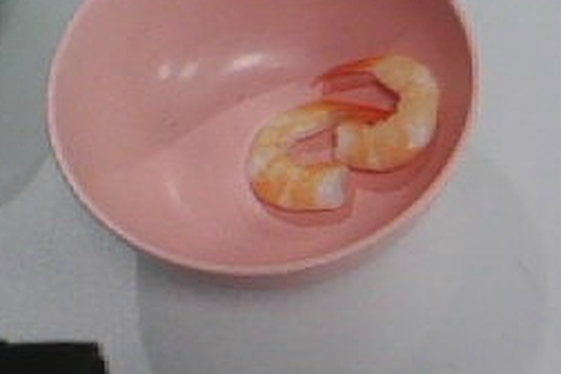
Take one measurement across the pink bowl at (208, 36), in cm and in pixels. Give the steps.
True size ≈ 13.1 cm
Edges: (50, 94), (475, 94)
Apparent size = 475 − 50 = 425 px
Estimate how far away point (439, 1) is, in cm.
35.8
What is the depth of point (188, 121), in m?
0.383
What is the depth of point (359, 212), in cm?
36.4
